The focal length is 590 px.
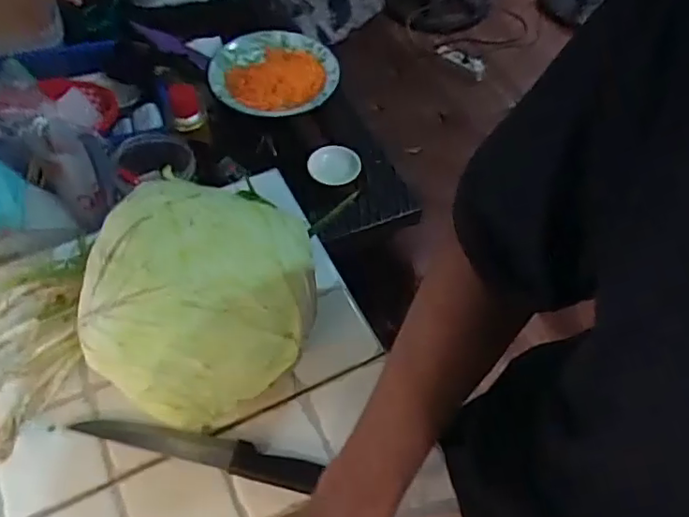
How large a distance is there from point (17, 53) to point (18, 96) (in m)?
0.212

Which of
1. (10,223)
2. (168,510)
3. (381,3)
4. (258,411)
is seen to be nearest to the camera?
(168,510)

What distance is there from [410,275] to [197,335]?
2.298 ft

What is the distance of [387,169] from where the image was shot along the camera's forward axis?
0.886 metres

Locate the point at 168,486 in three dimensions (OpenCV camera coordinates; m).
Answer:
(-0.138, 0.180, 0.465)

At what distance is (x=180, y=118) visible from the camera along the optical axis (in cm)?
72.2

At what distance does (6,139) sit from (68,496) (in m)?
0.472

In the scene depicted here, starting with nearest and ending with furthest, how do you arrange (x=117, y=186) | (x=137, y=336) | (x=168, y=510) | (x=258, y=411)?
(x=137, y=336), (x=168, y=510), (x=258, y=411), (x=117, y=186)

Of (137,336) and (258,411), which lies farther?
(258,411)

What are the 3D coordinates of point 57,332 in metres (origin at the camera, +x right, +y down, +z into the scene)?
(-0.249, 0.064, 0.512)

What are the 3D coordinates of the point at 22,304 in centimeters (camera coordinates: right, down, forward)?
(-28.7, 4.1, 52.6)

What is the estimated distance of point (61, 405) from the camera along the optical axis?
1.632 ft

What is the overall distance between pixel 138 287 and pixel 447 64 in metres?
1.883

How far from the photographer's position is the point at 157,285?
0.416m

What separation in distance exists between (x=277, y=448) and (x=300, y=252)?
0.536 feet

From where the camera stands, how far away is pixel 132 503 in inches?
18.08

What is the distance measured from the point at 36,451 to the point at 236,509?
16.8 centimetres

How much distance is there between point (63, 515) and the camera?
45.3 centimetres

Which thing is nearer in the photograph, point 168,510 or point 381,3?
point 168,510

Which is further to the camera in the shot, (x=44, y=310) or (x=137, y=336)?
(x=44, y=310)

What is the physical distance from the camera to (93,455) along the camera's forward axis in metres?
0.473

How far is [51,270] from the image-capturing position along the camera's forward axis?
52.8cm

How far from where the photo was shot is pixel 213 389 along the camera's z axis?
430mm
